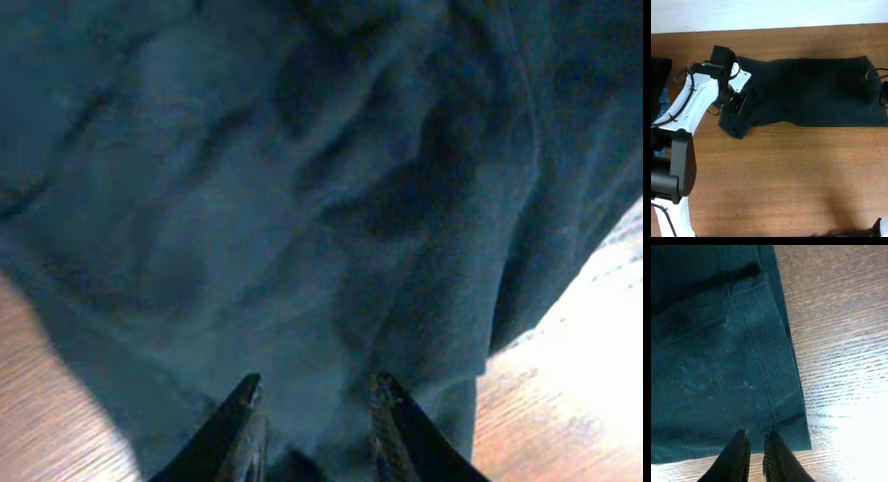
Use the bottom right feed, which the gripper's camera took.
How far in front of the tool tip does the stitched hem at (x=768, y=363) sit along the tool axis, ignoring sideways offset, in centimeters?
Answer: 6.9 cm
